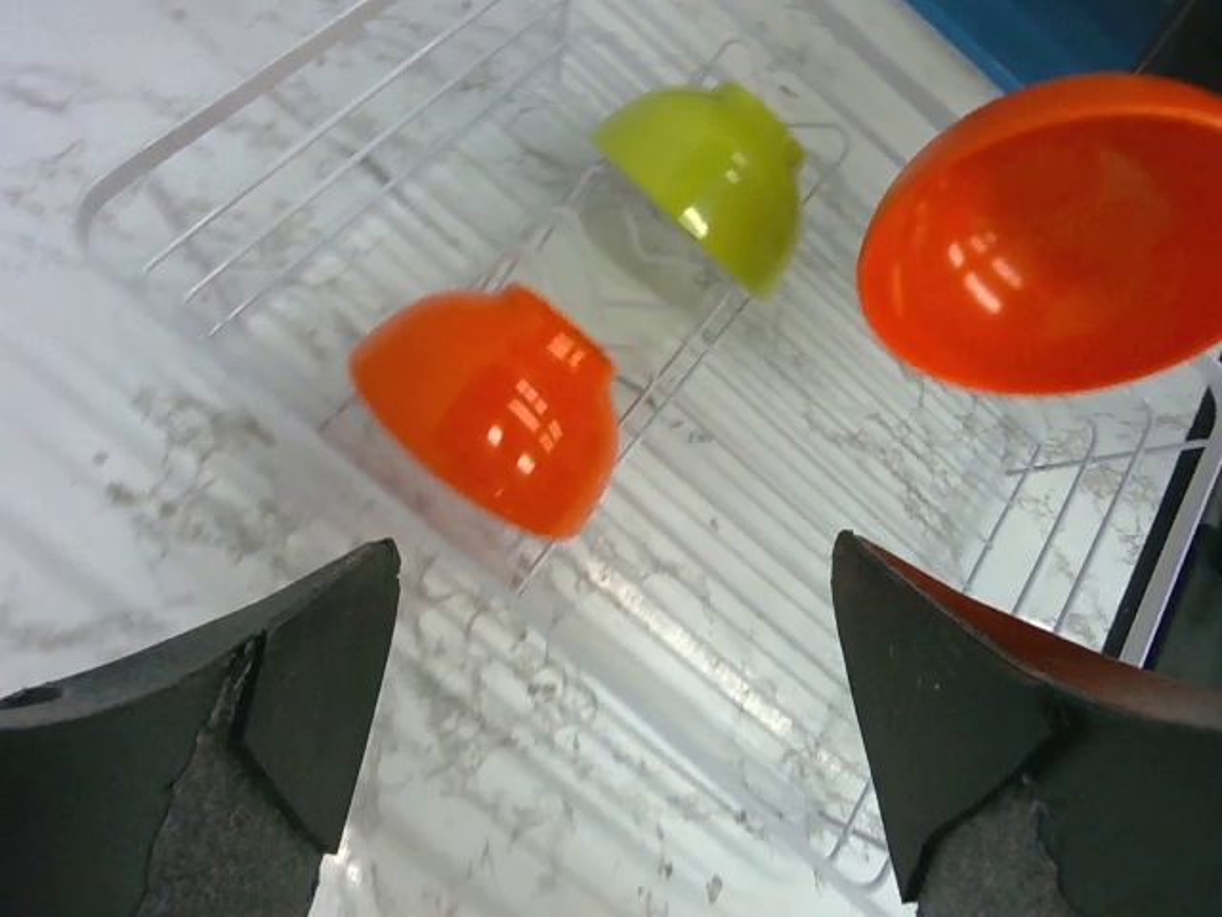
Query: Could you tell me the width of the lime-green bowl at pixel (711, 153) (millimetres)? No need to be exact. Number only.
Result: 89
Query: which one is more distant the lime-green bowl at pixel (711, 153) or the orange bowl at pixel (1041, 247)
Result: lime-green bowl
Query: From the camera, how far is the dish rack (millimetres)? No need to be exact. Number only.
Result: 385
